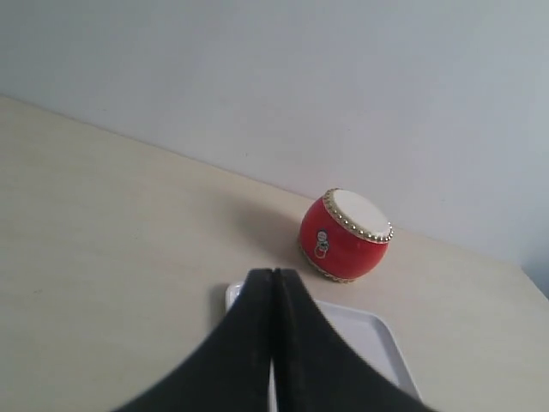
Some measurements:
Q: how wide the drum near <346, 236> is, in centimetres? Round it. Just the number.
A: 13
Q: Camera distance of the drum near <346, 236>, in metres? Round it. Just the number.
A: 0.61
